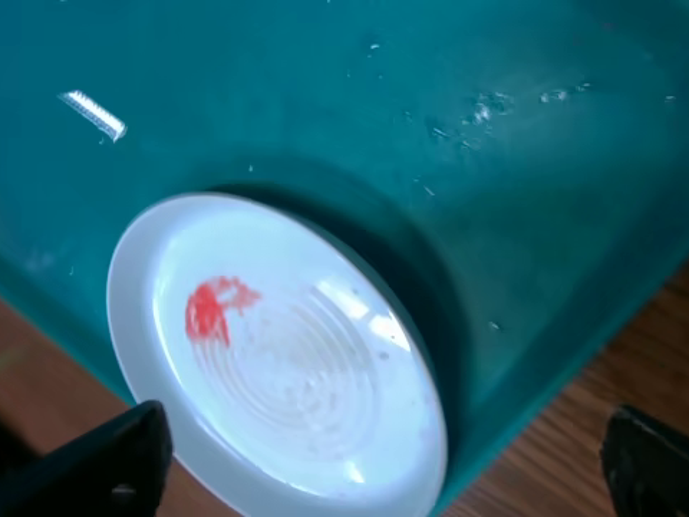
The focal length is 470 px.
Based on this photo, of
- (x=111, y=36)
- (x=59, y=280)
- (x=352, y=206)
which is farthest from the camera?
(x=59, y=280)

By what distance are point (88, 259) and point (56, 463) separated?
0.238 metres

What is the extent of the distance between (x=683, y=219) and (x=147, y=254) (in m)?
0.224

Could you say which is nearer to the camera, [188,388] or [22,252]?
[188,388]

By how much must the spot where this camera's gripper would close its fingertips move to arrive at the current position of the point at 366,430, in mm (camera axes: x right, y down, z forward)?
(2, 44, 118)

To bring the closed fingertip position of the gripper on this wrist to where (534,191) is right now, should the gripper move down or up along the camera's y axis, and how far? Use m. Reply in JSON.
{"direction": "up", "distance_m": 0.056}

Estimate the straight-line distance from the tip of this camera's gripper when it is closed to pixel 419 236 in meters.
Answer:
0.090

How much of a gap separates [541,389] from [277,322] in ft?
0.378

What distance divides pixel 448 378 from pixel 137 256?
0.161 metres

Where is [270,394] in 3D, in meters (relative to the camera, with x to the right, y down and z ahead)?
(-0.036, 0.067, 0.236)

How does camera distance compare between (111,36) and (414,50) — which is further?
(111,36)

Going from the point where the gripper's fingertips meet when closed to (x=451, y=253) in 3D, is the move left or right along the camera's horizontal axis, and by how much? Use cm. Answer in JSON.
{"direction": "right", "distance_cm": 3.1}

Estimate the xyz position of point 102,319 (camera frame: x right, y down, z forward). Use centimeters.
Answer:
(-14.7, 3.7, 29.8)

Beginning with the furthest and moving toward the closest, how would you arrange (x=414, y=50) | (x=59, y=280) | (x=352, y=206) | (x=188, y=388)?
(x=59, y=280) → (x=188, y=388) → (x=352, y=206) → (x=414, y=50)

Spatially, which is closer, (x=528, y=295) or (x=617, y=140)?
(x=617, y=140)

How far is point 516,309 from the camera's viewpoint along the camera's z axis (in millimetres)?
162

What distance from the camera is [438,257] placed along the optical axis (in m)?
0.170

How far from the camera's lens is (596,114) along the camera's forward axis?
129 mm

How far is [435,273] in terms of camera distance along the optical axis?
6.81 inches

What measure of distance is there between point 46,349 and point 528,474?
0.336 meters

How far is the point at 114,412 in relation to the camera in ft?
1.112

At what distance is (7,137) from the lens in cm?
27.7

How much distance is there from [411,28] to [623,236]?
9.4cm

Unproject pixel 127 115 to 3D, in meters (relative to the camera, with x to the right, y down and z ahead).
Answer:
(-0.100, -0.066, 0.224)

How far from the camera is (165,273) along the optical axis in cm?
24.0

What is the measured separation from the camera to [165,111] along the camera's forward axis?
21.1cm

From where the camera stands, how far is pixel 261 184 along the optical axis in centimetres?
19.9
